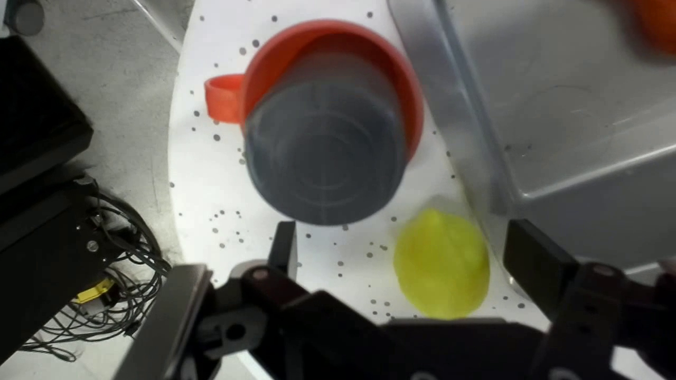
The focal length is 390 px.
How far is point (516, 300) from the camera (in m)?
0.189
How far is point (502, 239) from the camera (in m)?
0.165
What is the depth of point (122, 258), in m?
0.924
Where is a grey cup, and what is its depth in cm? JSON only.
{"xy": [325, 158], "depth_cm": 9.8}
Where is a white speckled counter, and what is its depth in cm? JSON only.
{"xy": [221, 232], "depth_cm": 20.0}
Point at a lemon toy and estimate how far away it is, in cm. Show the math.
Position in the image: (442, 264)
Opposite edges: (393, 263), (489, 263)
Apparent size = 489 - 393 = 96 px
Real size ~ 3.8 cm
Distance from the camera = focal length * real size / apparent size = 390 * 3.8 / 96 = 15.4 cm
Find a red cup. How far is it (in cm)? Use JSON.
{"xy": [224, 101], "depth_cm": 13.2}
